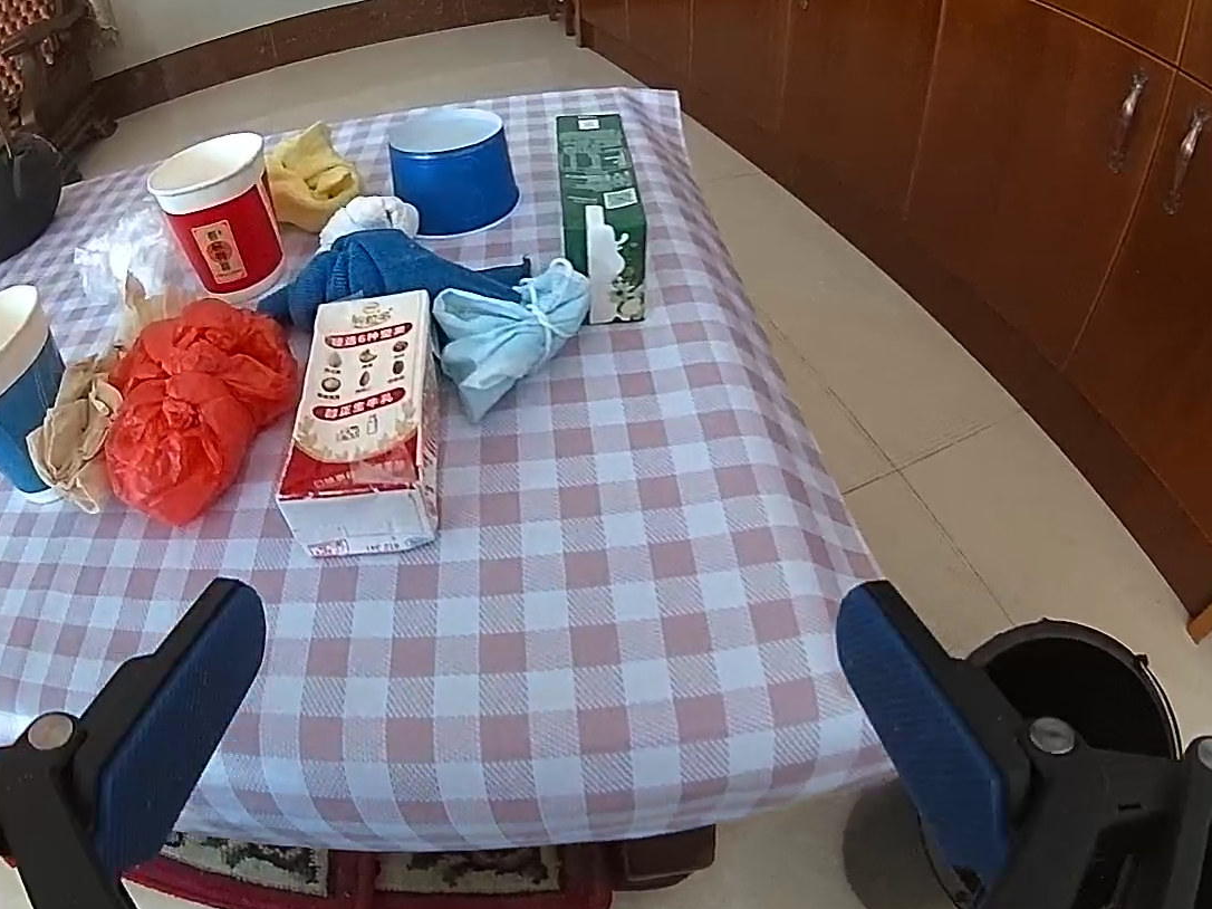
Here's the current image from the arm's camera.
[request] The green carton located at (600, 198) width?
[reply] roughly 0.036m
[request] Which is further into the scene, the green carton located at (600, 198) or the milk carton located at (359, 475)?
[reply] the green carton
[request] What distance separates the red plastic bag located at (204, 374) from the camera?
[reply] roughly 0.252m
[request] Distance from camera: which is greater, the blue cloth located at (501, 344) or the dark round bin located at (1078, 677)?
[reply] the dark round bin
